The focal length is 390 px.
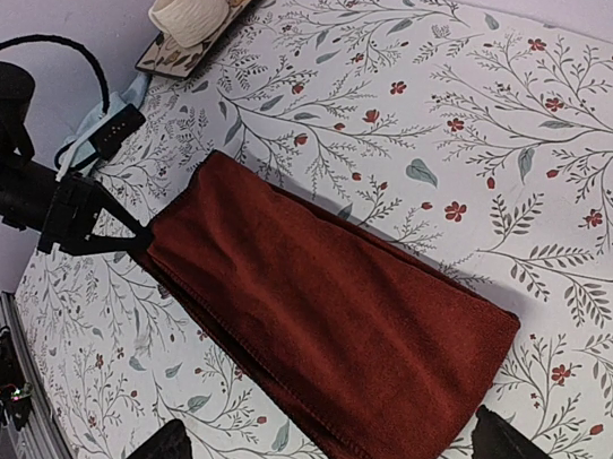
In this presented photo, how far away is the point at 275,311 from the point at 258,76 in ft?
0.974

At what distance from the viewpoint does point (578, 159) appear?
24.2 centimetres

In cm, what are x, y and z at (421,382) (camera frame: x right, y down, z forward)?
(7.5, 10.1, 23.2)

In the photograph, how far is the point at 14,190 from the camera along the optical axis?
261 millimetres

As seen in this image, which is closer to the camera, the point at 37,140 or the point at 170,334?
the point at 170,334

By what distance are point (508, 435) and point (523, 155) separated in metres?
0.254

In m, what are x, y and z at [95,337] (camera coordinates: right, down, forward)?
(-0.269, 0.134, 0.426)

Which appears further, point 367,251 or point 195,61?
point 195,61

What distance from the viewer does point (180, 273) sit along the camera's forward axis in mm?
363

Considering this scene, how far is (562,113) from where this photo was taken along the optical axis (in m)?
0.260

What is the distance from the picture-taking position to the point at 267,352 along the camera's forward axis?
294 millimetres

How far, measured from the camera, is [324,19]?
0.440m

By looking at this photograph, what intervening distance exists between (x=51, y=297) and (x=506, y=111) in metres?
0.651

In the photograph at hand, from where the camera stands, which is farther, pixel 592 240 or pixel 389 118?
pixel 389 118

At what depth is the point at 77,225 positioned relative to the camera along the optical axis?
0.296 metres

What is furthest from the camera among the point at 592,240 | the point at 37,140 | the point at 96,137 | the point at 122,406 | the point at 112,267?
the point at 37,140

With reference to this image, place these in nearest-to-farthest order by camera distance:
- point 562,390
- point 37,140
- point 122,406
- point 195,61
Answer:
point 562,390 < point 122,406 < point 195,61 < point 37,140

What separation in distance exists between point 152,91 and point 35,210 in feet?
1.215

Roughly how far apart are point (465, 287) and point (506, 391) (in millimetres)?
78

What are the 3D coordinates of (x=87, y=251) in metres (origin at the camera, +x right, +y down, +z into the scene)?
(-0.197, 0.018, 0.310)

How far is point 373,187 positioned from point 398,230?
0.151 feet

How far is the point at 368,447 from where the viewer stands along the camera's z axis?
9.04 inches

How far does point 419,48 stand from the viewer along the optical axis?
13.89 inches
